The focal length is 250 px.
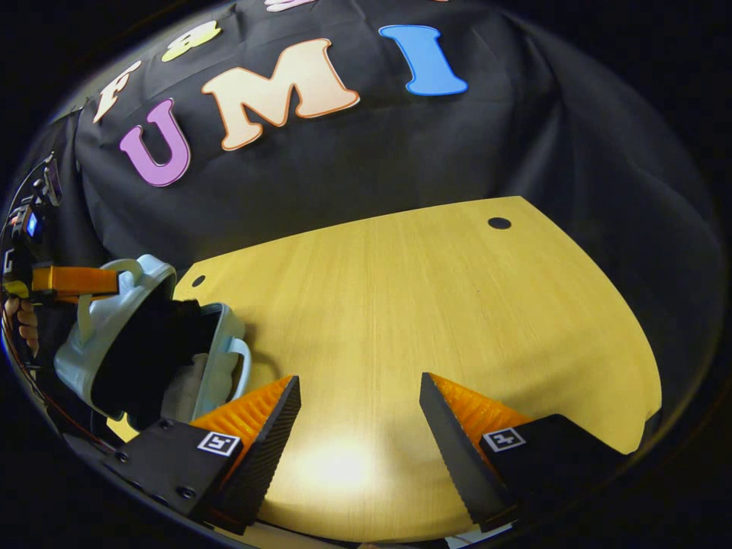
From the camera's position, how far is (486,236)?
47.4cm

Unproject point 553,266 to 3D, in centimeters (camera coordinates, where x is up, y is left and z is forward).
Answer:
(2.0, -34.6, 35.6)

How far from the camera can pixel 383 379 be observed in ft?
0.964

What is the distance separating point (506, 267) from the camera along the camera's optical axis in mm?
390

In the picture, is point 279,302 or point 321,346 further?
point 279,302

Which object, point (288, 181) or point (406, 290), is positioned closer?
point (406, 290)

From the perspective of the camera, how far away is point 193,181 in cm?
55.7

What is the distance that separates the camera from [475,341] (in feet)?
0.980

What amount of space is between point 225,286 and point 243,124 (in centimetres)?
50.1

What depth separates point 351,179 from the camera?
609mm

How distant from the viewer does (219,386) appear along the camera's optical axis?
27.4 cm

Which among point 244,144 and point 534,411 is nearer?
point 534,411

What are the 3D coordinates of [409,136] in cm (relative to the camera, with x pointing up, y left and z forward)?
(39.6, -11.1, 52.4)

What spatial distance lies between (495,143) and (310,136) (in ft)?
1.599

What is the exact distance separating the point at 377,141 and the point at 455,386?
61.5cm

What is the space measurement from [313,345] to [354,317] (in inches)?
3.35

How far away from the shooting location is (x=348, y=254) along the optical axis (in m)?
0.552
